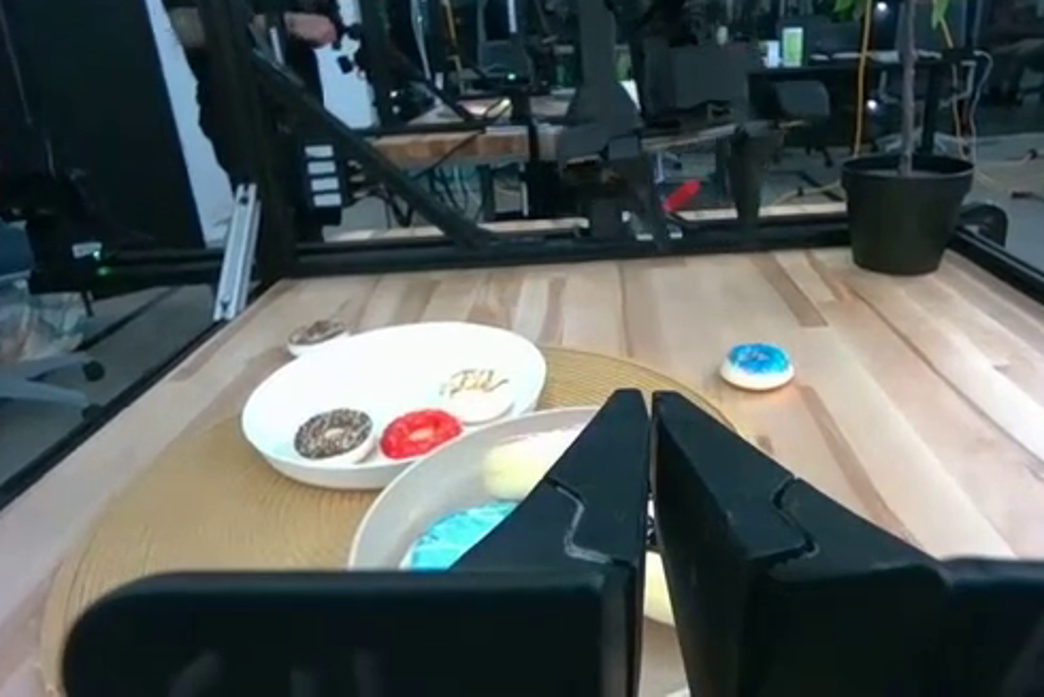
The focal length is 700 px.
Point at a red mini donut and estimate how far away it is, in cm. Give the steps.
Location: (422, 429)
Opposite edges: (381, 451), (452, 415)
Apparent span = sqrt((452 - 381)^2 + (451 - 415)^2) = 80 px
Real span ≈ 4.5 cm
Distance = focal length * real span / apparent span = 700 * 4.5 / 80 = 39.4 cm
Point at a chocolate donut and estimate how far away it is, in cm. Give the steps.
Location: (333, 431)
Opposite edges: (296, 444), (371, 422)
Apparent span = sqrt((371 - 296)^2 + (444 - 422)^2) = 78 px
Real span ≈ 4.5 cm
Distance = focal length * real span / apparent span = 700 * 4.5 / 78 = 40.4 cm
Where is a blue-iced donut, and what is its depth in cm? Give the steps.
Location: (755, 369)
Opposite edges: (723, 366), (791, 366)
Apparent span = 791 - 723 = 68 px
Real span ≈ 4.6 cm
Distance = focal length * real span / apparent span = 700 * 4.6 / 68 = 47.4 cm
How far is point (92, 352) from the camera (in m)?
2.52
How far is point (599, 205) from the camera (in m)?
0.75
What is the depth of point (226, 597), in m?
0.03
